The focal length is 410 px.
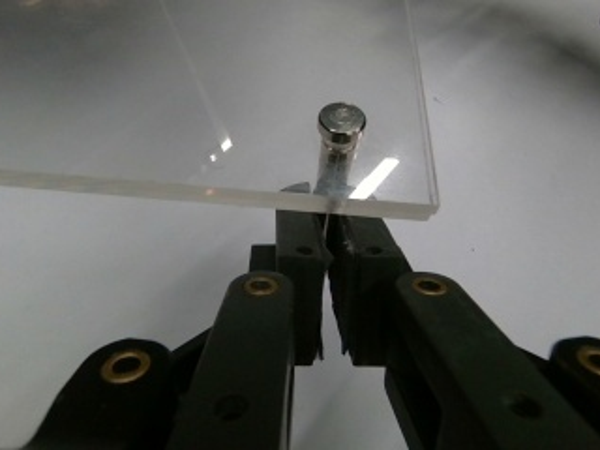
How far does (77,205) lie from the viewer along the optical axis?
0.128m

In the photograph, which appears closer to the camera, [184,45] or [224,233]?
[224,233]

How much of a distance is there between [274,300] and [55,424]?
3.4cm

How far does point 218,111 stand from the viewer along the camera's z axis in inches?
6.40

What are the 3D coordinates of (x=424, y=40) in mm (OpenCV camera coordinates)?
(70, -104, 229)

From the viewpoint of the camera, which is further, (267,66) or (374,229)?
(267,66)

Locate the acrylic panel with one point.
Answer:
(158, 92)

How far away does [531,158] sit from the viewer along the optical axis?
0.196m

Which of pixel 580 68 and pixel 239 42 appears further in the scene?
pixel 580 68

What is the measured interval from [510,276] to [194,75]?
15.0 centimetres

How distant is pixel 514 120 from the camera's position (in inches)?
8.23

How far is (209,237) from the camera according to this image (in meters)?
0.133

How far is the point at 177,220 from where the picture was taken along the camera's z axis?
133 mm

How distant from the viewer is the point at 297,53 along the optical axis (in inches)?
7.62

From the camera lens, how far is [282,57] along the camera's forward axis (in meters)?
0.190

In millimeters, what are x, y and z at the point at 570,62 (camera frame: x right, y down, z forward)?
(172, -103, 259)

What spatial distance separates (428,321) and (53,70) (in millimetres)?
164

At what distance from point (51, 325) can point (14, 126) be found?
0.243ft
